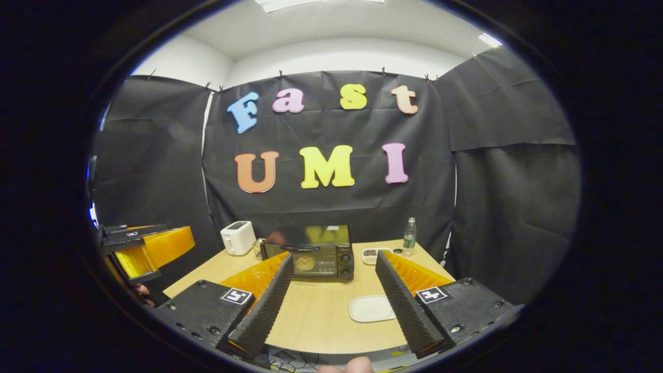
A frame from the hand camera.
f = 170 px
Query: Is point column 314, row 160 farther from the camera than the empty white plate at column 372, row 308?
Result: Yes
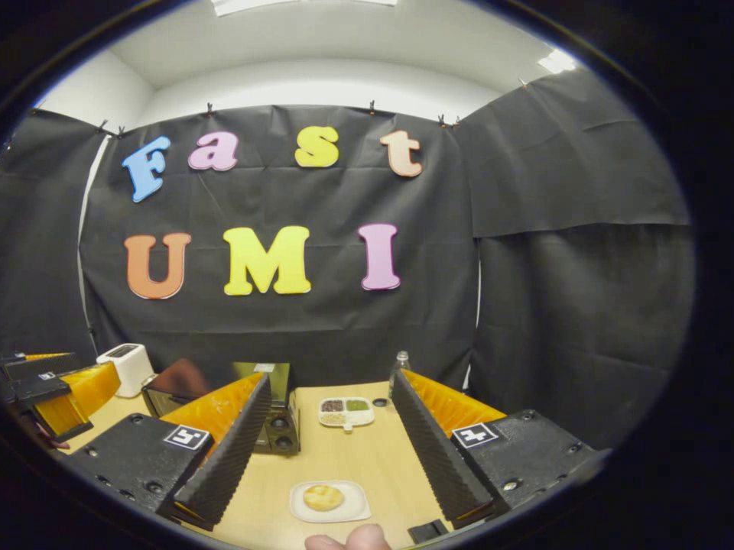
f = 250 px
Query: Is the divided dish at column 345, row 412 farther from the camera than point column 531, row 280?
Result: No
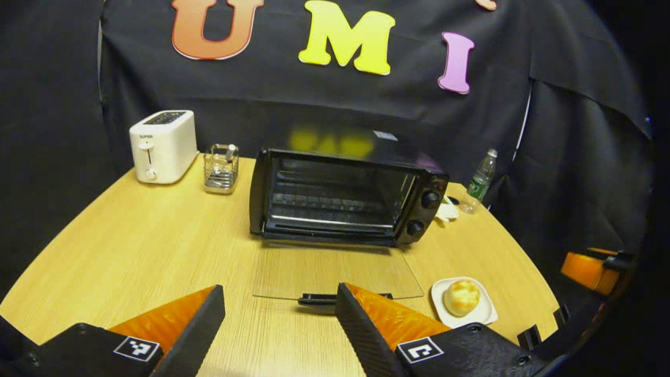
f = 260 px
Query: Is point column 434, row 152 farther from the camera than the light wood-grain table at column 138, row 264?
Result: Yes
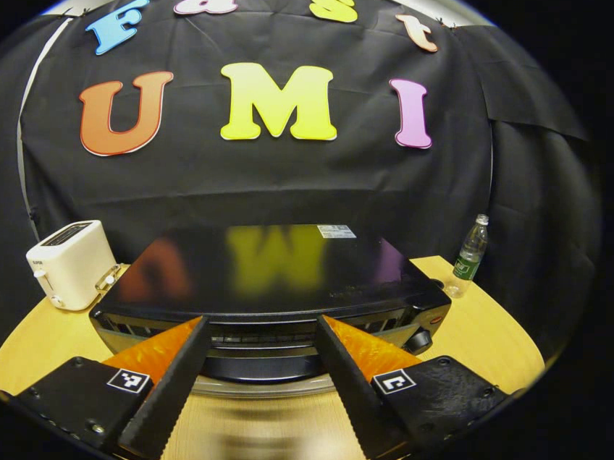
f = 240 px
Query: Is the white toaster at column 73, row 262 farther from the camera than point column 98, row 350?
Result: Yes
